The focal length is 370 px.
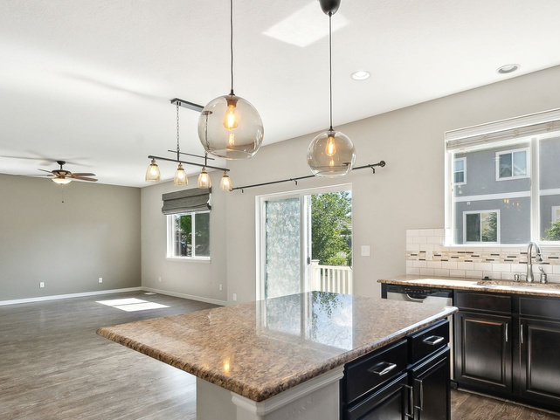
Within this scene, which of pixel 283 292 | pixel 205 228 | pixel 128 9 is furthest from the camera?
pixel 205 228

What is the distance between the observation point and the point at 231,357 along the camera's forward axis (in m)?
1.20

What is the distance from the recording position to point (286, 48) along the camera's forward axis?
2.92 m

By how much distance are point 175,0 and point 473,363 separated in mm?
3408

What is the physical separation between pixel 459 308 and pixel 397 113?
229 cm

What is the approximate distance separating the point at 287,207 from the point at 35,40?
11.6ft

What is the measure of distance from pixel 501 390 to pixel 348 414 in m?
2.20

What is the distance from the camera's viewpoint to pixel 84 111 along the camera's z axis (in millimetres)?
4249

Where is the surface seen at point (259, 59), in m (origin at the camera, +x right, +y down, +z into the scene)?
(-0.15, -1.20, 3.10)

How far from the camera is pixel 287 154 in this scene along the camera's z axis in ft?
18.0

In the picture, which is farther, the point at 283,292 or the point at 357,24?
the point at 283,292

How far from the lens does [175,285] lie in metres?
8.37

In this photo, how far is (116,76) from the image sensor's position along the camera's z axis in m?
3.41

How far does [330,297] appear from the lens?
2.45 m

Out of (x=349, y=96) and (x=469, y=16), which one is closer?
(x=469, y=16)

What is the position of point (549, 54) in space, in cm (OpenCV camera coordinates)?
(215, -122, 297)

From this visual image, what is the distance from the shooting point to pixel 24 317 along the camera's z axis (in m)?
6.32

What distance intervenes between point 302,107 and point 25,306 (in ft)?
22.8

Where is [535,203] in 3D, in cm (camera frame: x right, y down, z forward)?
(233, -5, 328)

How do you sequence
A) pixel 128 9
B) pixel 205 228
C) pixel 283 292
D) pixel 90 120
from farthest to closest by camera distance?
pixel 205 228
pixel 283 292
pixel 90 120
pixel 128 9

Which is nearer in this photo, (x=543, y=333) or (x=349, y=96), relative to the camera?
(x=543, y=333)

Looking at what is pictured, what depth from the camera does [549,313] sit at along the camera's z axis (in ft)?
8.34

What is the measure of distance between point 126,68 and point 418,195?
3.05m
